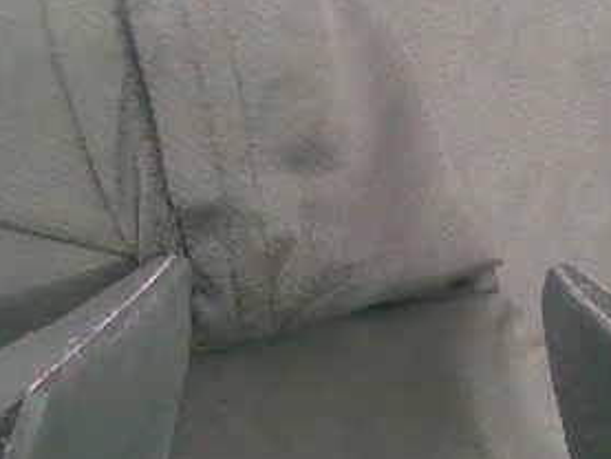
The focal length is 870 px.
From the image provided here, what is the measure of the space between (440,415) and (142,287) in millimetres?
75

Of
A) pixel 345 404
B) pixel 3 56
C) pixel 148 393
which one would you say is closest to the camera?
pixel 148 393

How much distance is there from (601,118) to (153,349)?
0.109 meters

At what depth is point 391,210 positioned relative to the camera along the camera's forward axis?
16.8 centimetres

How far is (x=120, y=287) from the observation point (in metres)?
0.132

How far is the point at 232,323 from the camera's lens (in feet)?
0.528

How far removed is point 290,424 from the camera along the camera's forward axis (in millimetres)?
169

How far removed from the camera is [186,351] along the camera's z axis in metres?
0.152

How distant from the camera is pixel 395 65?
166 millimetres

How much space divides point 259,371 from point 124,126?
0.170 ft

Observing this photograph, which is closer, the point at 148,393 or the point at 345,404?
the point at 148,393

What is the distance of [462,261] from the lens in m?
0.173

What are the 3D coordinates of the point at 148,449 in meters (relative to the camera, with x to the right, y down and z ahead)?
(-0.022, 0.031, 0.127)

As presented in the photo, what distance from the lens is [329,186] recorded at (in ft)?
0.533

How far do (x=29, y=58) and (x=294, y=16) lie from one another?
0.152ft

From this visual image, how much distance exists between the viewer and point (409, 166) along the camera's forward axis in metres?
0.169

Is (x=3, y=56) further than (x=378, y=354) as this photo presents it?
No

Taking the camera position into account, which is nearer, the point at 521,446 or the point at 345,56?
the point at 345,56

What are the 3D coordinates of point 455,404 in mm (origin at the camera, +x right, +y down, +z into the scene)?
(31, 36, 178)

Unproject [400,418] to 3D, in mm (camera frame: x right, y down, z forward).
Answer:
(19, 38, 175)

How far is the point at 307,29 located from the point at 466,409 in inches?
3.29

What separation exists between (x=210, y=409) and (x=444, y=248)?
0.178 feet

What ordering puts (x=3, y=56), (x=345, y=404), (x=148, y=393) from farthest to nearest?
1. (x=345, y=404)
2. (x=3, y=56)
3. (x=148, y=393)
